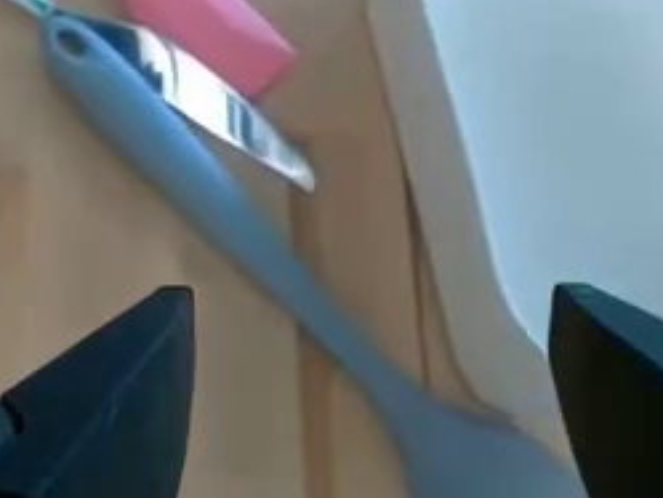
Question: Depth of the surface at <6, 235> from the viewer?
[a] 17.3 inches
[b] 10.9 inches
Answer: b

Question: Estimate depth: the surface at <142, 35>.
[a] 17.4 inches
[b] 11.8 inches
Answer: b

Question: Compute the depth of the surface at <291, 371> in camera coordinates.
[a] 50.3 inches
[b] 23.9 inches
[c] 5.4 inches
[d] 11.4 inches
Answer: d

